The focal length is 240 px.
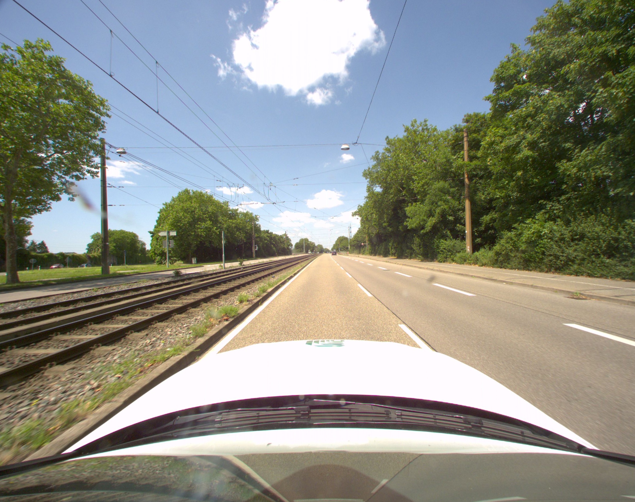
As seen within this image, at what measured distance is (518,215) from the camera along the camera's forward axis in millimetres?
15076

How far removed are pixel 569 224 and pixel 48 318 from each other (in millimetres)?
20211

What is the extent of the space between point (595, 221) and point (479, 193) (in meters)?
12.5

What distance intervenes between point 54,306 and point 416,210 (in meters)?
27.5

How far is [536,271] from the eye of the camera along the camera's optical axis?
42.9 feet

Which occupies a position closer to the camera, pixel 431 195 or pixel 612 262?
pixel 612 262

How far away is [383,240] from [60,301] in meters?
49.6

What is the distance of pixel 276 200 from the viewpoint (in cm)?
2089

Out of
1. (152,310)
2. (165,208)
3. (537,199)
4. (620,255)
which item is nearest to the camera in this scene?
(152,310)

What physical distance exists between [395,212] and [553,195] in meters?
24.3

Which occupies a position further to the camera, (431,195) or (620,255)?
(431,195)

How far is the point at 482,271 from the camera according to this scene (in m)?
14.6

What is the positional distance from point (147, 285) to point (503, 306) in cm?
1489

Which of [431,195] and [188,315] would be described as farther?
[431,195]

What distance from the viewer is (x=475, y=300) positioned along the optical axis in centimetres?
717

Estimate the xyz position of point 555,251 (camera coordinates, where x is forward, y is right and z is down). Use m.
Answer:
(12.07, 11.84, 0.09)

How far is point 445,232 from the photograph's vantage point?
938 inches

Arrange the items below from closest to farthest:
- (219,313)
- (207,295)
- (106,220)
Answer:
(219,313)
(207,295)
(106,220)

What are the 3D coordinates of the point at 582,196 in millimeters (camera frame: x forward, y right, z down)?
(11088, 12181, -2422)

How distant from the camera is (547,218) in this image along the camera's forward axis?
13649mm

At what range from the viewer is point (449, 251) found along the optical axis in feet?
75.3

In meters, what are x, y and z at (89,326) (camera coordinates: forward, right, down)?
(5.30, -5.20, 1.70)

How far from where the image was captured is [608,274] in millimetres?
9946
